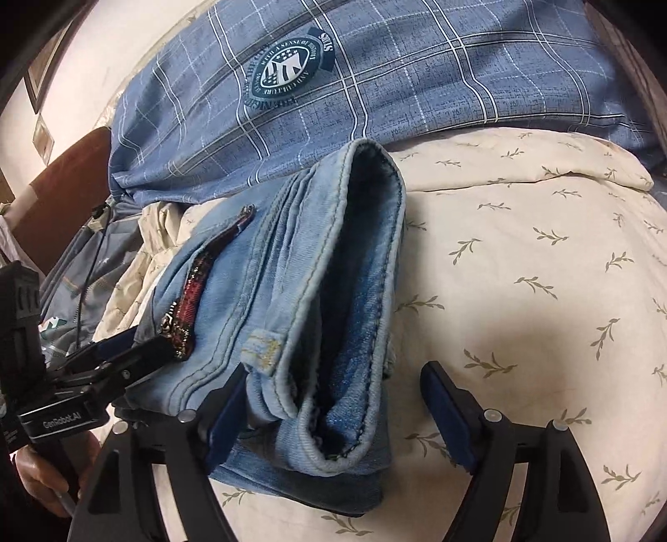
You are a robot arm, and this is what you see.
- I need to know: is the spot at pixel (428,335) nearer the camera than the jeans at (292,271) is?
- no
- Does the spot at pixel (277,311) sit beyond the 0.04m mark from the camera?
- yes
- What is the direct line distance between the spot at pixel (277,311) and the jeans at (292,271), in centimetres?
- My estimate is 1.8cm.
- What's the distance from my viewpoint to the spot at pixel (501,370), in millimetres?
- I'd estimate 100mm.
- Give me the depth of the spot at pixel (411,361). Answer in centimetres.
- Its depth is about 12.3cm.
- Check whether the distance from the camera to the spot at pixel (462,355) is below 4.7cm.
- no
